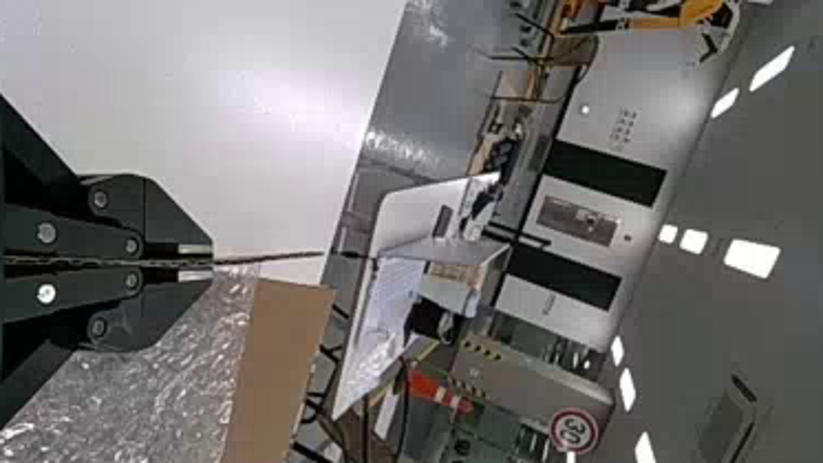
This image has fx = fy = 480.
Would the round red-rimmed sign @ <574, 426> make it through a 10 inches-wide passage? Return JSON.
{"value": false}
